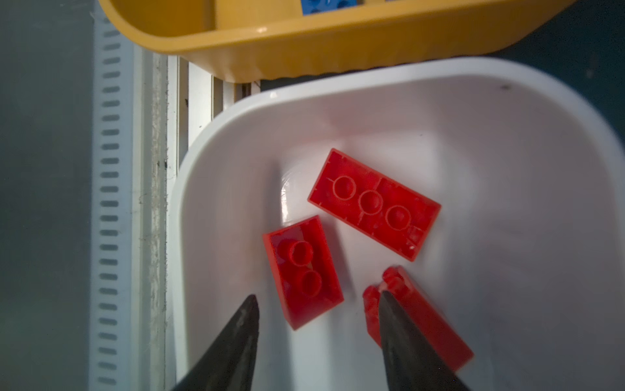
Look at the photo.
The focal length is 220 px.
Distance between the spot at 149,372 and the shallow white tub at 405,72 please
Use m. ~0.253 m
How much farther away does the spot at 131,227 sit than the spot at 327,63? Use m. ~0.054 m
